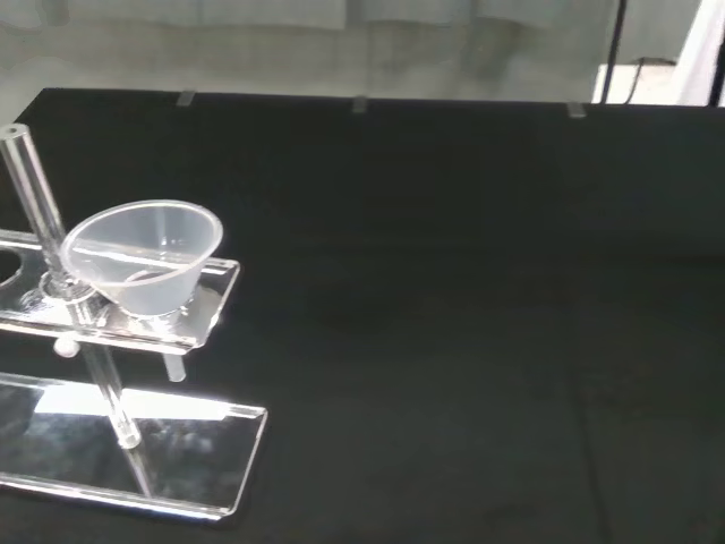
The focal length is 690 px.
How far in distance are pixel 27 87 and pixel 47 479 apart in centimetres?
77.2

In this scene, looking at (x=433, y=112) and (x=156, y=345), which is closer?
(x=156, y=345)

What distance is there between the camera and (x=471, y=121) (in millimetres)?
941

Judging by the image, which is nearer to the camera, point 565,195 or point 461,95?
point 565,195

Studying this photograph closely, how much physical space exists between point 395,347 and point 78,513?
0.941 feet

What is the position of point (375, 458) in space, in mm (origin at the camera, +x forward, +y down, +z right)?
(542, 145, 8)

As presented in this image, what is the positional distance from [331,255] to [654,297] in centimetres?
32.5

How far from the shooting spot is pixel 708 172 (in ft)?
2.791

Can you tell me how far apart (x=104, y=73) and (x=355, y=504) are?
83.4 centimetres

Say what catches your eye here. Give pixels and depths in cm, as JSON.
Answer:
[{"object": "funnel", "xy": [146, 256], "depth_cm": 41.6}]

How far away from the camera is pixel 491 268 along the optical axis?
0.715m

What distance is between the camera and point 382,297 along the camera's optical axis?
0.680 m

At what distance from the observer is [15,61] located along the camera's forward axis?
41.92 inches

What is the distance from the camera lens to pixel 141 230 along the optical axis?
422mm

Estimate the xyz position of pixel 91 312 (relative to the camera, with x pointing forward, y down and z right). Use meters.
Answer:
(0.417, 0.023, -0.164)

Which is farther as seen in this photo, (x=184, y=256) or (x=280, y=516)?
(x=280, y=516)

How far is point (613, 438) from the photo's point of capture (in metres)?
0.561

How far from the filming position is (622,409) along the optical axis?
58.2 cm
